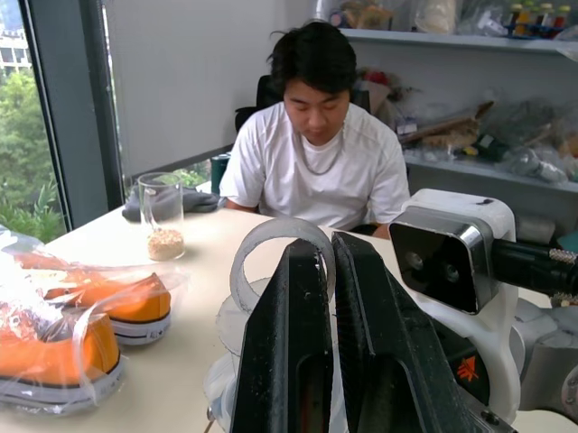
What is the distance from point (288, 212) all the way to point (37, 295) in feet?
2.476

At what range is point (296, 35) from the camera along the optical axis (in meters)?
0.796

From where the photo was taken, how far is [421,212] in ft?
0.500

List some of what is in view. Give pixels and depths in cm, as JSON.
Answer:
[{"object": "white shirt", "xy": [315, 171], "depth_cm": 97.6}]

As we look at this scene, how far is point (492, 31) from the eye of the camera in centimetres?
125.1

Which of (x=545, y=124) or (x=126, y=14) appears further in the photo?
(x=545, y=124)

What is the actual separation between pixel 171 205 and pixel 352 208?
606 mm

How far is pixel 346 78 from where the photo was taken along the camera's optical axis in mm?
802

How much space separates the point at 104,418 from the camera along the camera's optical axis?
310mm

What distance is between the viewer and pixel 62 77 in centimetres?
89.8

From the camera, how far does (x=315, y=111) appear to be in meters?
0.831

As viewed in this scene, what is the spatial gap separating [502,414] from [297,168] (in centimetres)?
84.7

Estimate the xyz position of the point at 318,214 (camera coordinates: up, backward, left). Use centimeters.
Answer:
(1.4, -103.2, -8.4)

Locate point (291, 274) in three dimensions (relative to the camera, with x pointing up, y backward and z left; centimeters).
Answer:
(-1.2, -7.5, 0.0)

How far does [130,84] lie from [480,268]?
103.7cm

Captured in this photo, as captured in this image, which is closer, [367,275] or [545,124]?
[367,275]

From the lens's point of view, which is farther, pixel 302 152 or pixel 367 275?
pixel 302 152

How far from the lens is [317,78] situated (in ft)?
2.583
